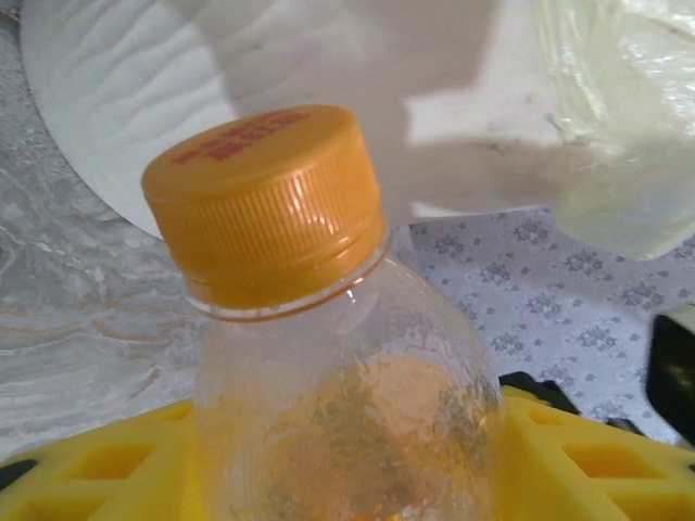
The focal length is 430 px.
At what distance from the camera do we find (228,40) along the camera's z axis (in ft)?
0.502

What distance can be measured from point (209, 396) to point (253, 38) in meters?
0.128

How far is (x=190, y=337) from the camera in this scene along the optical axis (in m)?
0.293

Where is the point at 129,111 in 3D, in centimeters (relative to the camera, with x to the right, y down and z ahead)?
(-10.3, -6.9, 19.5)

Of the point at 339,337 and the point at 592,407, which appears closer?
the point at 339,337

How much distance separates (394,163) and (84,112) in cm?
16.0

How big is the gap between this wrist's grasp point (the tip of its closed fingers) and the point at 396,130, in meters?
0.104

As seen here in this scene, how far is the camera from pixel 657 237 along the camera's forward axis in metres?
0.155

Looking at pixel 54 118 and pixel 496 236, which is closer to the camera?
pixel 54 118

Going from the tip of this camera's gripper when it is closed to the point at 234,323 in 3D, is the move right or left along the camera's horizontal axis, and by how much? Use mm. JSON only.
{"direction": "left", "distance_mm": 20}

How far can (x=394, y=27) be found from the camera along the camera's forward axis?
0.416 ft

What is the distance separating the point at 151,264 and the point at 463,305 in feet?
1.799

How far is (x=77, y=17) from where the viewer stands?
190 millimetres

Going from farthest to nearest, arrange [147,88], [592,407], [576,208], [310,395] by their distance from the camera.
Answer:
1. [592,407]
2. [147,88]
3. [576,208]
4. [310,395]

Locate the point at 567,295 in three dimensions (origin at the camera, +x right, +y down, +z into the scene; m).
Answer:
(0.323, 0.052, 0.638)

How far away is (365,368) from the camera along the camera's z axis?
0.065 meters

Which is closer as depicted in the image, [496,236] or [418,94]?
[418,94]

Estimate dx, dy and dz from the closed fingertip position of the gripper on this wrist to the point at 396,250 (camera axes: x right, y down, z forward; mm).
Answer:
(61, -51, 516)

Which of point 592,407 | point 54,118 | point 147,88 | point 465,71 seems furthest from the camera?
point 592,407

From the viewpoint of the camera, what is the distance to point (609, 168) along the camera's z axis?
140 mm

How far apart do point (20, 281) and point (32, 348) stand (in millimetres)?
34

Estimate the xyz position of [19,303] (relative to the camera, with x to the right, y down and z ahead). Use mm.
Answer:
(-166, 21, 210)

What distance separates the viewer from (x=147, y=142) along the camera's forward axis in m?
0.202

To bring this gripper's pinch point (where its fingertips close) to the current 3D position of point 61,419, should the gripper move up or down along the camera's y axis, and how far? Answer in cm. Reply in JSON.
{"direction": "down", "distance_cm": 4.7}

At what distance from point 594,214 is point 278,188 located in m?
0.144

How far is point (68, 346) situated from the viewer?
0.741 feet
